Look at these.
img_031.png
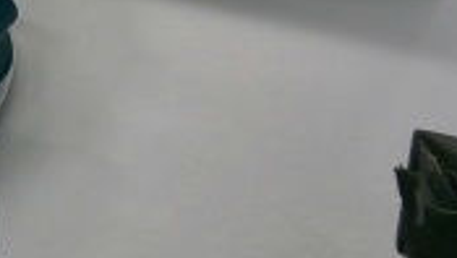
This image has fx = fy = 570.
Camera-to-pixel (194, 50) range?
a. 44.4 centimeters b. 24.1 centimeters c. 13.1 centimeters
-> b. 24.1 centimeters
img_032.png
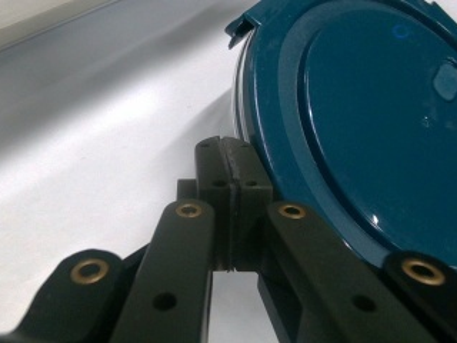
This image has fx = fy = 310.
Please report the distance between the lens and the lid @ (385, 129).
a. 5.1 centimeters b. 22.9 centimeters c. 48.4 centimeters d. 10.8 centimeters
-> d. 10.8 centimeters
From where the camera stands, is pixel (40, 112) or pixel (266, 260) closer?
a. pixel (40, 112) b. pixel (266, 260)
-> b. pixel (266, 260)
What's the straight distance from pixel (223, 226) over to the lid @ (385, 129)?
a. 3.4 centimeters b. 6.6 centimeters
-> b. 6.6 centimeters
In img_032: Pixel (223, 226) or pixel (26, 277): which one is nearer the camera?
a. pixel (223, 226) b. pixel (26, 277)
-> a. pixel (223, 226)
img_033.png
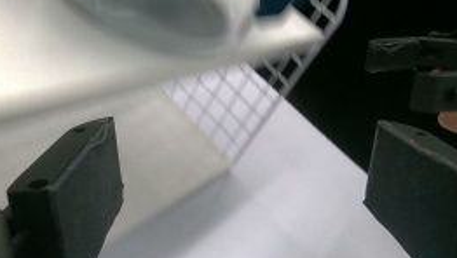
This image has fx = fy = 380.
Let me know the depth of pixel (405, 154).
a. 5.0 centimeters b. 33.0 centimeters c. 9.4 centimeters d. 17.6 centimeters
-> c. 9.4 centimeters
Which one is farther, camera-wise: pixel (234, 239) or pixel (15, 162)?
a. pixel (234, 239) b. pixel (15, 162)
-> a. pixel (234, 239)
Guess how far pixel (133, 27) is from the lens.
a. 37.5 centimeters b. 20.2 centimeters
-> b. 20.2 centimeters
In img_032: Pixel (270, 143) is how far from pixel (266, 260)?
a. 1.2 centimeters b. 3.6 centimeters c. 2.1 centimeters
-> b. 3.6 centimeters
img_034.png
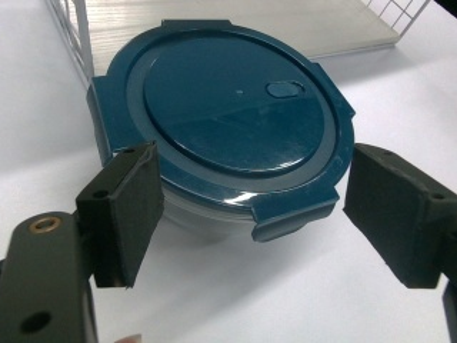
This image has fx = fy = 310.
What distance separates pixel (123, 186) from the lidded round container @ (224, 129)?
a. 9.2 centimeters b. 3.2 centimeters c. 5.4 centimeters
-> a. 9.2 centimeters
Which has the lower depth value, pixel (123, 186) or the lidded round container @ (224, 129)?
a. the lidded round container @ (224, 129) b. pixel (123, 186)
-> b. pixel (123, 186)
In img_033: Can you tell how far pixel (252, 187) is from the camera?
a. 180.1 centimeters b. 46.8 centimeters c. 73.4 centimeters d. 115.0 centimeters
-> b. 46.8 centimeters
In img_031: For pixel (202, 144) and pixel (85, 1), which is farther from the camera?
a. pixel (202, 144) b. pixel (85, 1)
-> b. pixel (85, 1)
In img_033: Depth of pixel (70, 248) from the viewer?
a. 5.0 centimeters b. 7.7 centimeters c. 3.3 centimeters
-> b. 7.7 centimeters
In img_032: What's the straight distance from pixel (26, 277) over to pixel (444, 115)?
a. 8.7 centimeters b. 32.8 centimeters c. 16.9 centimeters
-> c. 16.9 centimeters
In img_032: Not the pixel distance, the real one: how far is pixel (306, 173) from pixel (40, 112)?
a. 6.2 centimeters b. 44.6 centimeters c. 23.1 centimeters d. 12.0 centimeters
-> d. 12.0 centimeters
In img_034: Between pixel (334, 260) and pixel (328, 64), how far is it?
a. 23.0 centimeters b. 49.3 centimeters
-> a. 23.0 centimeters
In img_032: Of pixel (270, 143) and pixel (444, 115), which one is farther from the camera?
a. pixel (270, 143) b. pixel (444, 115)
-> b. pixel (444, 115)
